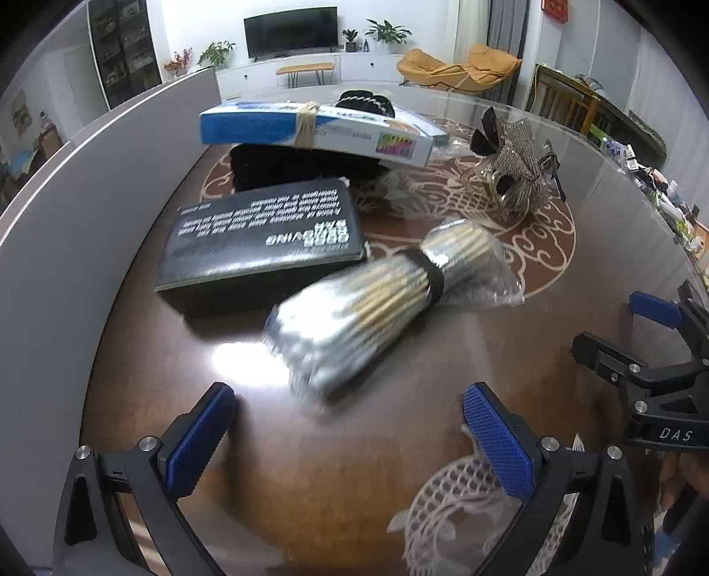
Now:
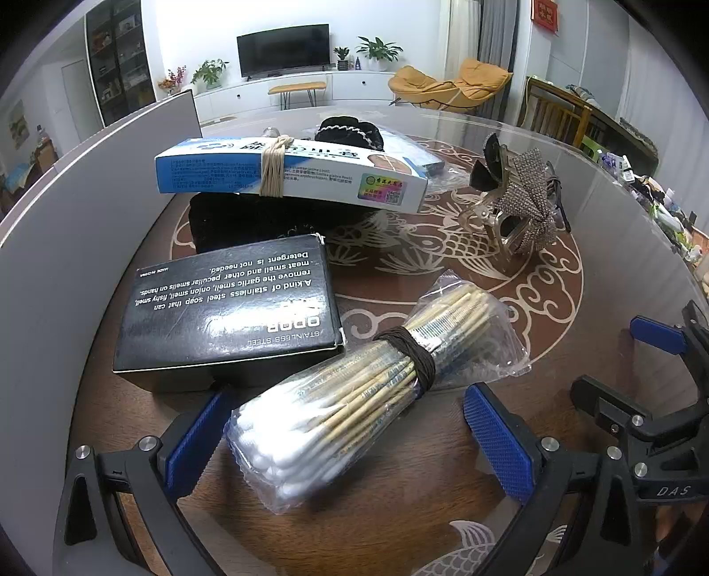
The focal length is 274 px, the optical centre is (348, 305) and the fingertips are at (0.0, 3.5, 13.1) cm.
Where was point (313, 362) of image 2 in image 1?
[343, 268]
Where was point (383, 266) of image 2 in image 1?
[395, 212]
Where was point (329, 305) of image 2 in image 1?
[356, 227]
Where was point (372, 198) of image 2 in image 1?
[387, 152]
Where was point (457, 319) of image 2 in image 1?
[462, 246]
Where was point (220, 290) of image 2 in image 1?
[260, 218]
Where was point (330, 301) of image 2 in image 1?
[356, 224]
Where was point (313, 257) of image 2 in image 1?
[341, 193]
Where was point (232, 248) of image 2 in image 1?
[270, 187]
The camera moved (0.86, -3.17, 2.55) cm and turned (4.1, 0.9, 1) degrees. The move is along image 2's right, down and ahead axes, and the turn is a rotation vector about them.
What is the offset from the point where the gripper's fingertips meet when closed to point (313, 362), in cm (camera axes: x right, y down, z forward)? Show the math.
Same point in image 1: (343, 268)
Lens distortion: small
Corrected for the turn = (343, 268) rotated by (-4.1, -0.9, -1) degrees = (338, 288)
Shift in y = 288 − 362 = -74 px
Pixels from centre = 288 − 305 = -17 px
Depth = (focal length × move down − pixels from centre × move ahead) ÷ shift = (274 × (-3.17) − (-17) × 2.55) ÷ (-74) = (-868.58 − (-43.35)) ÷ (-74) = -825.23 ÷ (-74) = 11.2 cm
Right of the camera = (x − centre x) × depth ÷ focal length = (313 − 348) × 11.2 ÷ 274 = -1.4 cm
Down from the camera = (y − centre y) × depth ÷ focal length = (362 − 305) × 11.2 ÷ 274 = 2.3 cm
Offset = (right, down, depth) − fingertips = (-1.4, 2.3, 11.2) − (0.0, 3.5, 13.1) = (-1.4, -1.2, -1.9) cm
Would the fingertips close on that exact spot? maybe
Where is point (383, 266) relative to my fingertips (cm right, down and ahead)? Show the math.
Same point in image 1: (395, 212)
Lens distortion: too large to triangulate
Depth by eye ≈ 18.1 cm
Right of the camera = (x − centre x) × depth ÷ focal length = (383 − 348) × 18.1 ÷ 274 = 2.3 cm
Down from the camera = (y − centre y) × depth ÷ focal length = (266 − 305) × 18.1 ÷ 274 = -2.6 cm
Offset = (right, down, depth) − fingertips = (2.3, -2.6, 18.1) − (0.0, 3.5, 13.1) = (2.3, -6.1, 5.0) cm
Would the fingertips close on that exact spot? no
